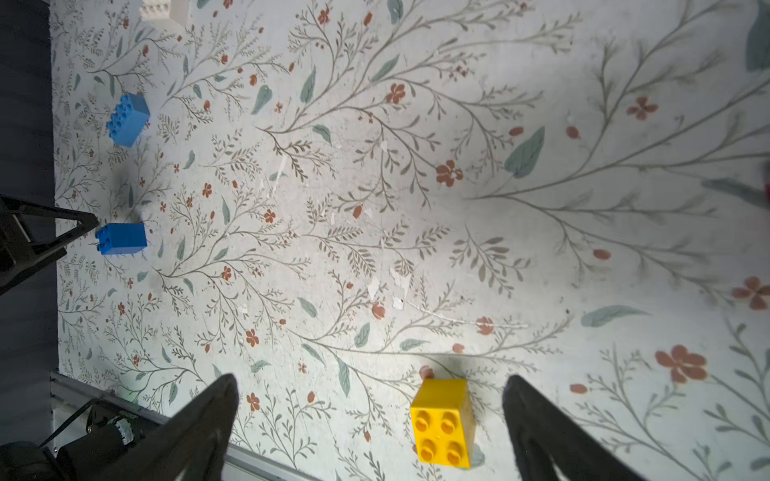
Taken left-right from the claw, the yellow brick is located 42 millimeters to the right.
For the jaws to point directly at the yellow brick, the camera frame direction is down.
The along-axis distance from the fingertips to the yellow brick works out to 36 millimeters.
